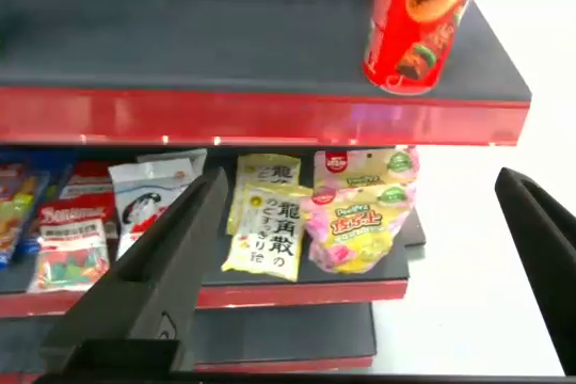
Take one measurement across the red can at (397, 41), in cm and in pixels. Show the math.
Real span ≈ 6.0 cm
Edges: (369, 37), (449, 50)
Span in the image = √((449 - 369)² + (50 - 37)²) = 81 px
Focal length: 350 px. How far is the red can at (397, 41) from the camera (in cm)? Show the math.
Distance from the camera = focal length × real span / span in the image = 350 × 6.0 / 81 = 25.9 cm
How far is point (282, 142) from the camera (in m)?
0.28
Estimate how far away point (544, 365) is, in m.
1.16
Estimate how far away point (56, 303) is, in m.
0.58
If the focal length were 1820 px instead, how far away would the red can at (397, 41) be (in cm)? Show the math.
Distance from the camera = focal length × real span / span in the image = 1820 × 6.0 / 81 = 134.8 cm
